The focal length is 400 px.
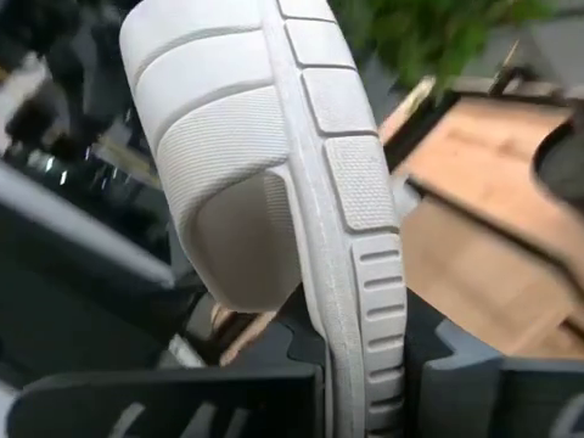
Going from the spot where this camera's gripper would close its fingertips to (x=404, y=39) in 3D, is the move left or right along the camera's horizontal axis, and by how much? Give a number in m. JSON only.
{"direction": "right", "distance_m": 0.068}

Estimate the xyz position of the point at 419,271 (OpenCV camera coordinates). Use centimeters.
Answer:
(12.0, 5.0, 36.4)

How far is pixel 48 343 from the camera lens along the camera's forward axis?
0.767 meters

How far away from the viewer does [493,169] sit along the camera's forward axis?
1.931ft

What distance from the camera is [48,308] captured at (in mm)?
745

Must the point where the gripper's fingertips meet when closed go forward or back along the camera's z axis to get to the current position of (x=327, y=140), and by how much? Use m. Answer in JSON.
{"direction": "back", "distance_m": 0.027}

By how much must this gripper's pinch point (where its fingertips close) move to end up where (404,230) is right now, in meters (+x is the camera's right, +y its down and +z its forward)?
(0.104, -0.006, 0.306)

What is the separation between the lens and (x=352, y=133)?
83mm

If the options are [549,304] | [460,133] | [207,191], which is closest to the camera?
[207,191]

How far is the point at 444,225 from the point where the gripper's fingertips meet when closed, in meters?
0.296

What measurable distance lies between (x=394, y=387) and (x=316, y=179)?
0.043 meters

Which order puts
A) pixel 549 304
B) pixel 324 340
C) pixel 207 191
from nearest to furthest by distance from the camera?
pixel 324 340, pixel 207 191, pixel 549 304

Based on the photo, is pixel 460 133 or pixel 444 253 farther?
pixel 460 133

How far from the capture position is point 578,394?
3.3 centimetres

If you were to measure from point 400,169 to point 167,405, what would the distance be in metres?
0.783

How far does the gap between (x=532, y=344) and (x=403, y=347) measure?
0.245 metres

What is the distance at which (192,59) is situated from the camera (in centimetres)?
9.6

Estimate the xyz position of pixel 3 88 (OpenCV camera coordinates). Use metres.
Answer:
(-2.258, -1.025, 3.181)

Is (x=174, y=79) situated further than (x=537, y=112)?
No

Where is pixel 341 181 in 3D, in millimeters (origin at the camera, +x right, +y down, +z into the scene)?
(10, -7, 78)

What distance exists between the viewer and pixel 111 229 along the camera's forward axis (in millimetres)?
3650

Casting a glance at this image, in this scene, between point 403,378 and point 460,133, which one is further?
point 460,133

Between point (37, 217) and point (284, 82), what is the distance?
395.9 centimetres

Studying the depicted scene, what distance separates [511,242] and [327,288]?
28.8 centimetres

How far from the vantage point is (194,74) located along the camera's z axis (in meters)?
0.095

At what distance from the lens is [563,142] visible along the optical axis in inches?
16.30

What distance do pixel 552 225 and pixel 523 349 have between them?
10.46 inches
